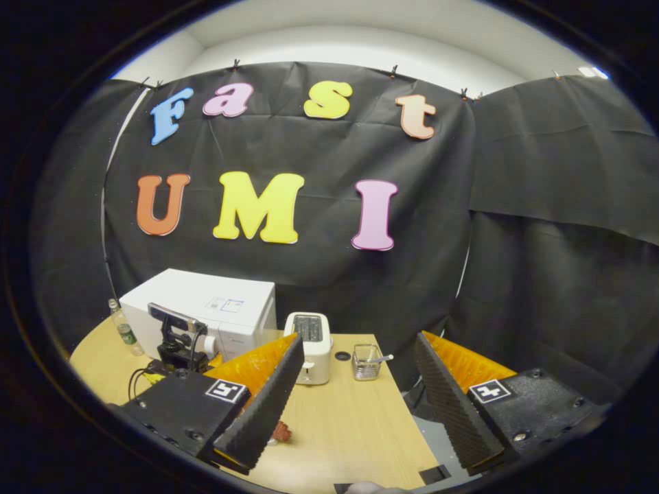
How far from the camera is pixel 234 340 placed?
1.290ft

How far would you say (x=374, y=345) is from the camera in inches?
24.72

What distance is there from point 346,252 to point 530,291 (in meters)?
0.73

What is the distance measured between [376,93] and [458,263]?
0.99m

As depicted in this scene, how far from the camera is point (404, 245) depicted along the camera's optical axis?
879 mm

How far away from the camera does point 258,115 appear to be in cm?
75.4

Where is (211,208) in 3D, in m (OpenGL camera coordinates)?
(-0.483, 0.178, -0.789)

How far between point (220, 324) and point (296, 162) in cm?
70.9

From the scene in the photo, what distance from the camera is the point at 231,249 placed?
833mm

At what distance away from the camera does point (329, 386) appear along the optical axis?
50.3 centimetres

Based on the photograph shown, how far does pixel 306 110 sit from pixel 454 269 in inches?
41.32

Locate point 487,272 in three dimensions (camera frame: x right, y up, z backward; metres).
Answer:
(0.643, -0.114, -0.732)

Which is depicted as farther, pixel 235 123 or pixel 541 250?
pixel 235 123

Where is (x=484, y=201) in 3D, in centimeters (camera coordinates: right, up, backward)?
(65.3, 22.9, -74.8)

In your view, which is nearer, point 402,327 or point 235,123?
point 235,123

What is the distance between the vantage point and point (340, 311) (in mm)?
907

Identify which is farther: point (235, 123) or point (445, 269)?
point (445, 269)

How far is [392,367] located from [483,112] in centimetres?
158.7

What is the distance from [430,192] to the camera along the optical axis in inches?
33.28

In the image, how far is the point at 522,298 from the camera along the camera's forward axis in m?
0.52

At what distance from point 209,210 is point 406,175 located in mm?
814
